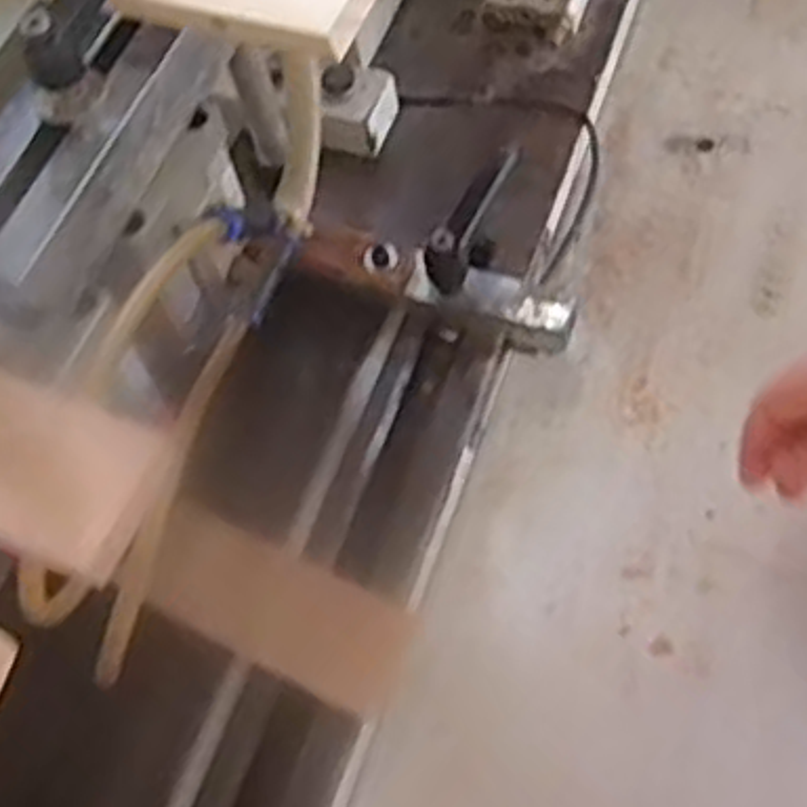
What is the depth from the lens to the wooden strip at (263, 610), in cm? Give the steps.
Edges: (158, 551), (402, 675)
Actual span across the view ≈ 12.0 cm
Span in pixels = √((402 − 158)² + (675 − 551)²) = 274 px
Focal length ≈ 1170 px
Depth = focal length × actual span / span in pixels = 1170 × 12.0 / 274 = 51.2 cm
